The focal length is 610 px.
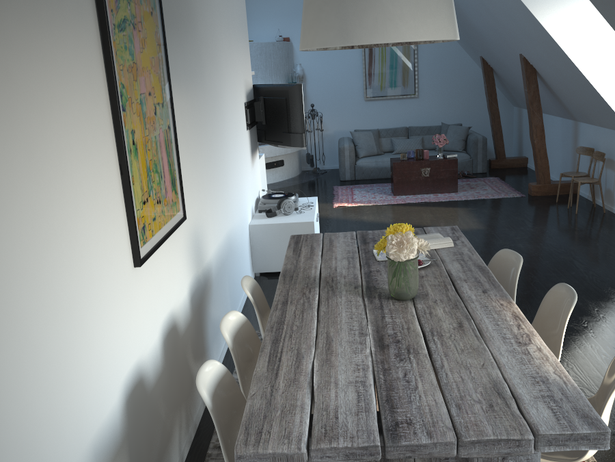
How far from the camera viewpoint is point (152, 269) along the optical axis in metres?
2.75

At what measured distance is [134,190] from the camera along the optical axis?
2.50 m

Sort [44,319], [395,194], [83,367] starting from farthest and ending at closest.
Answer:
1. [395,194]
2. [83,367]
3. [44,319]

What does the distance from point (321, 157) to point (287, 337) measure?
350 inches

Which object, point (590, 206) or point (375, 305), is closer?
point (375, 305)

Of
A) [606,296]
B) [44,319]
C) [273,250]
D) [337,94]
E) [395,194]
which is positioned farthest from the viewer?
[337,94]

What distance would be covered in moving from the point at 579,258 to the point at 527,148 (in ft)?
16.5

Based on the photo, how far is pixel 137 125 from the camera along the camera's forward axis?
2574mm

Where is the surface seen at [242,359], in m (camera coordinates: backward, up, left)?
(-2.81, -0.59, 0.30)

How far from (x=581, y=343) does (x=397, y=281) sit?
1.88 metres

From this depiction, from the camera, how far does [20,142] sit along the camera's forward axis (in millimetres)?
1679

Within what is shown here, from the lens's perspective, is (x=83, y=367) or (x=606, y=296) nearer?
(x=83, y=367)

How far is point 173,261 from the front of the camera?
3.11 metres

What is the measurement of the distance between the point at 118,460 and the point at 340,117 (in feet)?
30.7

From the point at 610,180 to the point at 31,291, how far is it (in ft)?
22.9

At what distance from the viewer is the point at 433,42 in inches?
111

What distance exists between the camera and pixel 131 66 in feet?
8.30

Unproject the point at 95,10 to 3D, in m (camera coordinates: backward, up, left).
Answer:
(-2.25, 0.81, 0.78)

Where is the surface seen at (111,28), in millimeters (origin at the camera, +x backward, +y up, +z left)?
(-2317, 770, 747)

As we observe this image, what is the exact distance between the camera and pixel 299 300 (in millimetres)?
2969

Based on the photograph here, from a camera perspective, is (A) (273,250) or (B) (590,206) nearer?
(A) (273,250)

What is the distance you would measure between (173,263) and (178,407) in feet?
2.36

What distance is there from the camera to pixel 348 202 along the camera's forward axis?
8.46m
